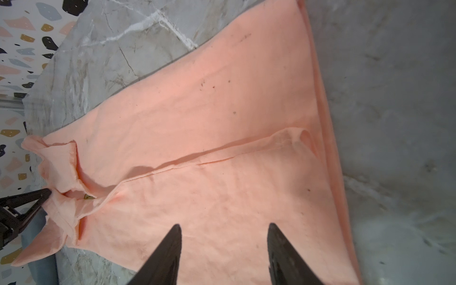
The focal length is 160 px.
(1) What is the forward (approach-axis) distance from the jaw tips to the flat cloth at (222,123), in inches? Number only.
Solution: 3.0
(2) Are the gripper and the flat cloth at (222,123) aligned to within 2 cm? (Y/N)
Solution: N.
